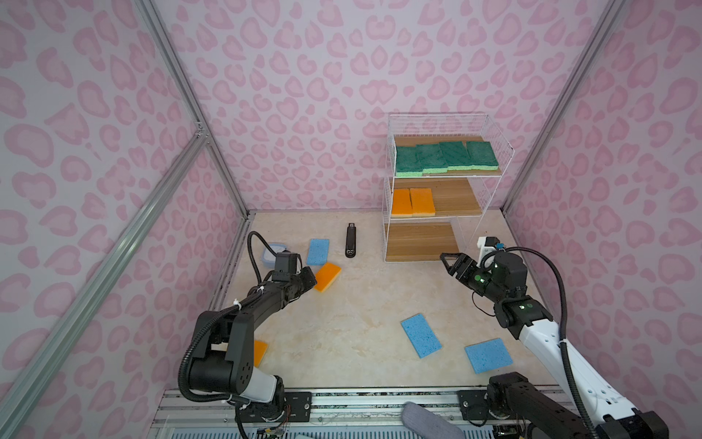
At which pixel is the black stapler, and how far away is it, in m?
(350, 243), 1.074 m
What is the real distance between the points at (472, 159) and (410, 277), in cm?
46.6
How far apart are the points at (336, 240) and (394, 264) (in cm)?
25.9
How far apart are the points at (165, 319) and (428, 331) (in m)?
0.785
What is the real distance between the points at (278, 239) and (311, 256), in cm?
17.6
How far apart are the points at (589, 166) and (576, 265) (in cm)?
30.9
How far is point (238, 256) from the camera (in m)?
1.104
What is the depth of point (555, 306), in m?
0.977
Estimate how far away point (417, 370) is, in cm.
81.5
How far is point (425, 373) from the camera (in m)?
0.809
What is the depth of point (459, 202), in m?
0.900
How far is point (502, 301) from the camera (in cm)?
60.2
